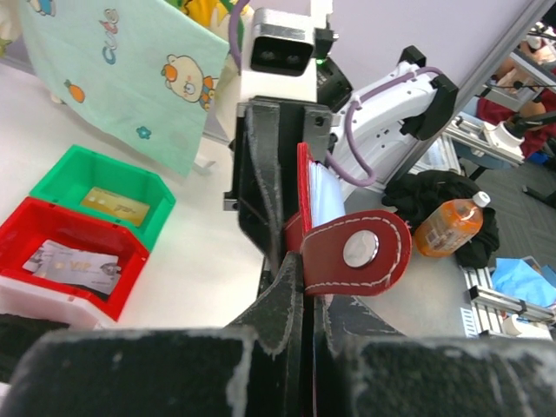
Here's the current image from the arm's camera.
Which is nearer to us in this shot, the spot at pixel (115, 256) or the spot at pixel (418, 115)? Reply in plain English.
I'd say the spot at pixel (418, 115).
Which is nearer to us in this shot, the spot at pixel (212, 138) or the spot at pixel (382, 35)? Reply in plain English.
I'd say the spot at pixel (382, 35).
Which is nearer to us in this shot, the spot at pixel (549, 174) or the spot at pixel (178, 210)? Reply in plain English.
I'd say the spot at pixel (178, 210).
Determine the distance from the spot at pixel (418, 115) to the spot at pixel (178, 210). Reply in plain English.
Close to 0.460 m.
